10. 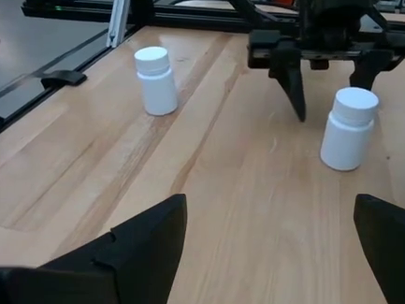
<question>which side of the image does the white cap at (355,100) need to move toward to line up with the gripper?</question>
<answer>left</answer>
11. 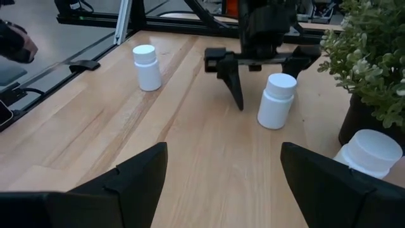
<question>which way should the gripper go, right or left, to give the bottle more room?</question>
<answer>left</answer>
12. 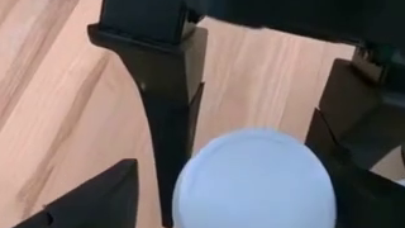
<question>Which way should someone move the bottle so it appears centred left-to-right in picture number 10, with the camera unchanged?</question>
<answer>left</answer>
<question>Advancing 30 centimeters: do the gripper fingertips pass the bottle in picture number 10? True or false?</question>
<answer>true</answer>
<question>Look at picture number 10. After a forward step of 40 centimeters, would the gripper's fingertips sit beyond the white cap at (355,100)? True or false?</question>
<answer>true</answer>
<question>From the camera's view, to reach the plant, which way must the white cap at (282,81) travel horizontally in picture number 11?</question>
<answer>right</answer>
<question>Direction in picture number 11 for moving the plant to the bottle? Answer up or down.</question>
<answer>down</answer>
